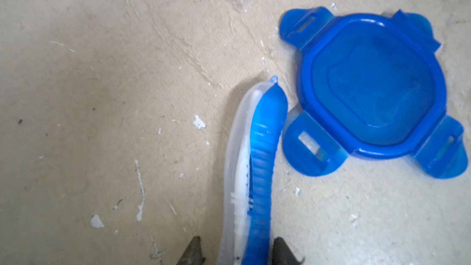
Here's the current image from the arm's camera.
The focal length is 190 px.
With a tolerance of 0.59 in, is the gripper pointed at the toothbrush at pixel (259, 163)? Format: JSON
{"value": false}
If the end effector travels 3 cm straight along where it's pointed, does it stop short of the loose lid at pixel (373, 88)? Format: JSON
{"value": true}
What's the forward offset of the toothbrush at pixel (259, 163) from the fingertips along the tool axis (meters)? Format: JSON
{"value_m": 0.018}
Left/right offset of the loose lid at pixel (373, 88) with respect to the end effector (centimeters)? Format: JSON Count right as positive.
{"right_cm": 8.0}
